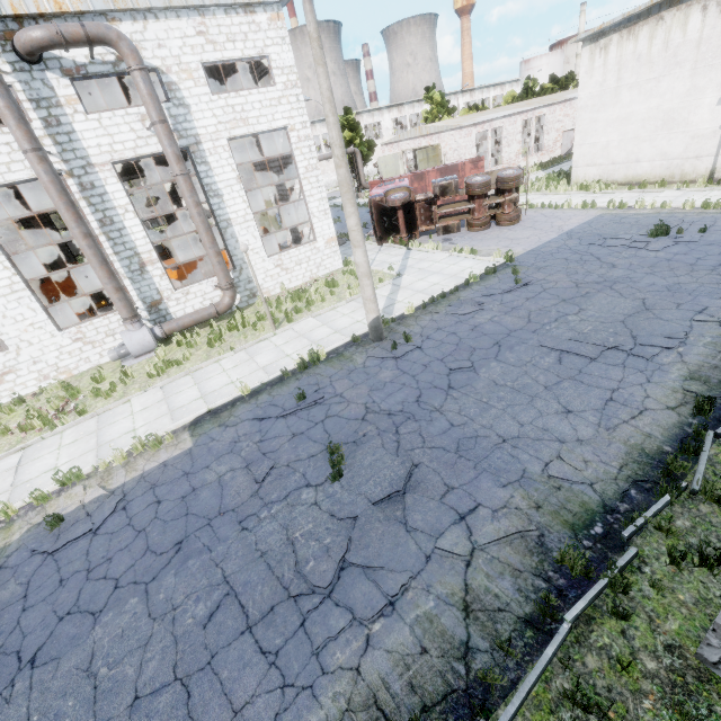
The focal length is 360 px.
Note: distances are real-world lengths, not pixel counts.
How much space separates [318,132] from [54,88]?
51833 millimetres

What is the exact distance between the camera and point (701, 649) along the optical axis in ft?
12.9

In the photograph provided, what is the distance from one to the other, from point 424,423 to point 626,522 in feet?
12.8

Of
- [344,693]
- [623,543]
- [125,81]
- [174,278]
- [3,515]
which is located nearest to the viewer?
[344,693]

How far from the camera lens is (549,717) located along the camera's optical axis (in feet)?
12.8

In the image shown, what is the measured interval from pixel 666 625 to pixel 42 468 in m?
13.5

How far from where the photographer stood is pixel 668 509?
5.46 metres

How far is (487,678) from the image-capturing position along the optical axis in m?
4.20

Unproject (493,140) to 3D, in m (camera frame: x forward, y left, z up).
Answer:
(48.44, -17.94, 29.59)

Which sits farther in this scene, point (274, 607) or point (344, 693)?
point (274, 607)

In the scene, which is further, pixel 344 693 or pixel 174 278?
pixel 174 278

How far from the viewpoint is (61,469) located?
955cm

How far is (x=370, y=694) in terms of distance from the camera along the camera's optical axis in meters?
4.36

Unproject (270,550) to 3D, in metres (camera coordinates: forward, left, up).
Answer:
(6.23, 1.55, -3.28)

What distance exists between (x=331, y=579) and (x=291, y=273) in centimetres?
1562

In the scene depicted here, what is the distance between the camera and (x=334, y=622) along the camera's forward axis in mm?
5078

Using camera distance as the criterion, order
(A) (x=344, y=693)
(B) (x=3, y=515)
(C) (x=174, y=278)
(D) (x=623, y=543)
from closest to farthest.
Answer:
(A) (x=344, y=693), (D) (x=623, y=543), (B) (x=3, y=515), (C) (x=174, y=278)

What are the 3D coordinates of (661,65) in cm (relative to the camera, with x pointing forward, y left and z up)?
(1877, -1569, 1534)

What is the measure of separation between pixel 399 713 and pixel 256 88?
19679mm

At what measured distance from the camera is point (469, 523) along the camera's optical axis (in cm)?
594

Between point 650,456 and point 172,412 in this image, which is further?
point 172,412

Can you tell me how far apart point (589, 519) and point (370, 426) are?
449 cm

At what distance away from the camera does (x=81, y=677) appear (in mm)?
5188
